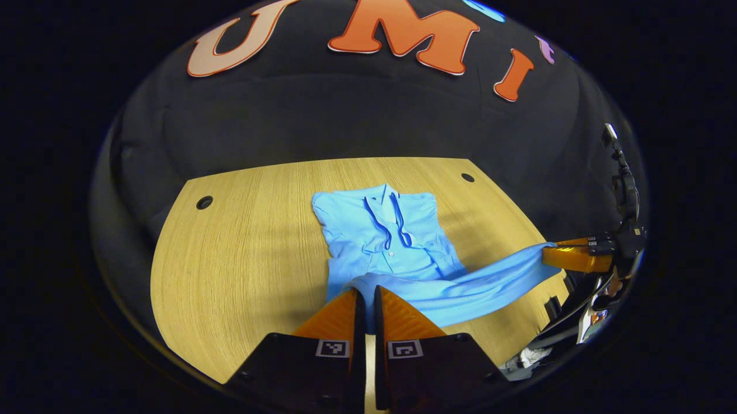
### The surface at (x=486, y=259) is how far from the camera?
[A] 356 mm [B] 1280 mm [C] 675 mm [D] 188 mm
A

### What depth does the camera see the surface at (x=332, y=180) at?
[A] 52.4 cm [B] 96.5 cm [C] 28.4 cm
A

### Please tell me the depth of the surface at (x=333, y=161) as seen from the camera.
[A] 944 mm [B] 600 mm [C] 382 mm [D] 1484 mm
B

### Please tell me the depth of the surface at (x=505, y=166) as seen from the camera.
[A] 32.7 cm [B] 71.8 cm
B

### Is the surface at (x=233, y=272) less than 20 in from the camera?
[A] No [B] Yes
B

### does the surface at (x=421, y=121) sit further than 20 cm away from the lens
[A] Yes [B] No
A

